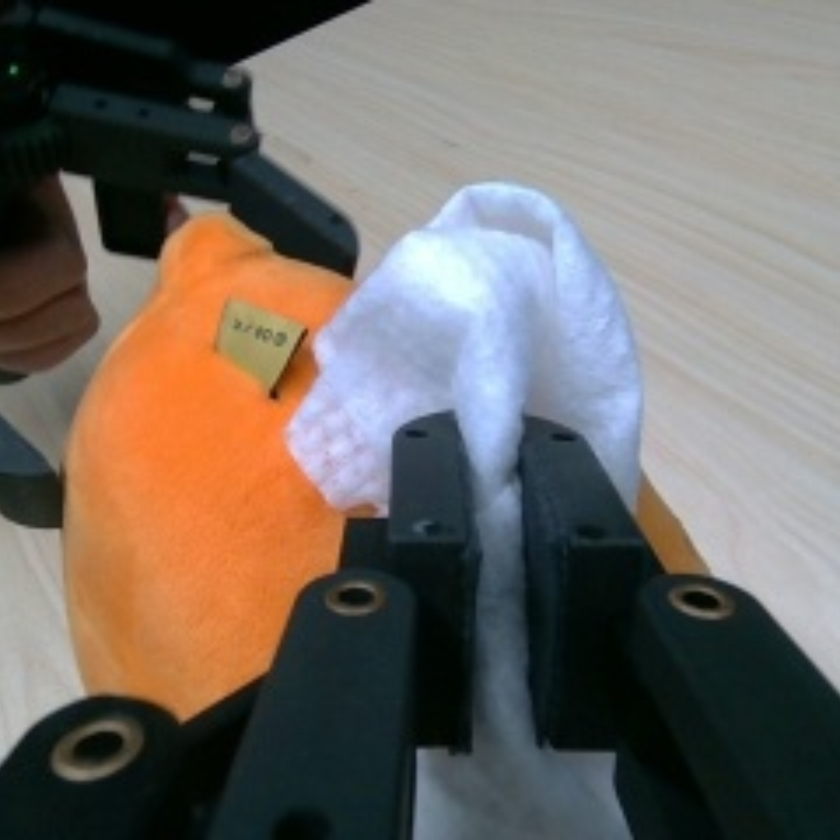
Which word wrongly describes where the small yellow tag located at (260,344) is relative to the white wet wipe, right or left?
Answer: right
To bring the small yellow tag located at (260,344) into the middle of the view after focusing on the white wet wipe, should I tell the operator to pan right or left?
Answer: left
